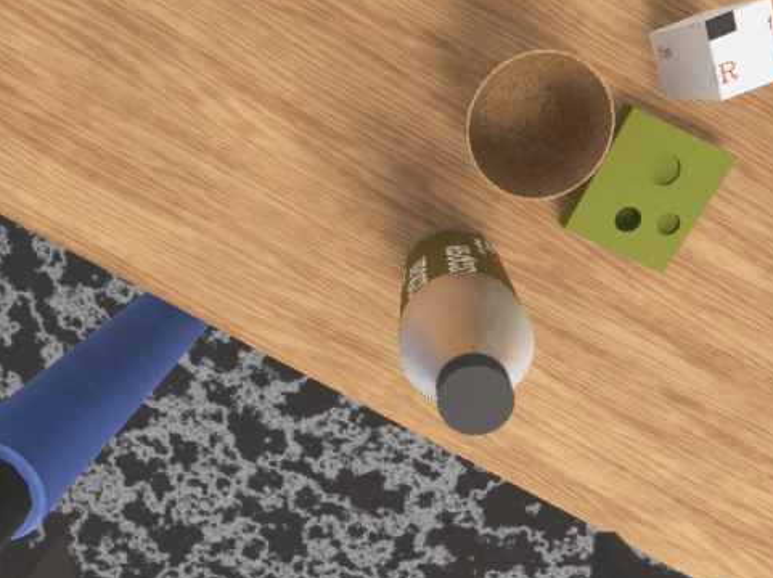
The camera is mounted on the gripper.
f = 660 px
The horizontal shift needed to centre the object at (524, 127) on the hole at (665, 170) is 0.09 meters.
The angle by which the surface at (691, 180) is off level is 0°.
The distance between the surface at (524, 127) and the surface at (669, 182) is 0.09 meters.
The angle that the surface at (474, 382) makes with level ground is 0°.
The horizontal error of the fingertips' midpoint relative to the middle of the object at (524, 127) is 0.10 meters.
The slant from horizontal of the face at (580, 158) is 83°.
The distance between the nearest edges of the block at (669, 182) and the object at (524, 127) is 0.02 meters.
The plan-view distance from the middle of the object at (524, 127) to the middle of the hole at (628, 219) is 0.08 meters.
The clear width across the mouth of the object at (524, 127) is 0.07 meters.
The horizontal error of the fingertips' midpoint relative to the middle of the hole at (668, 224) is 0.17 meters.
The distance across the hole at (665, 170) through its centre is 0.02 meters.
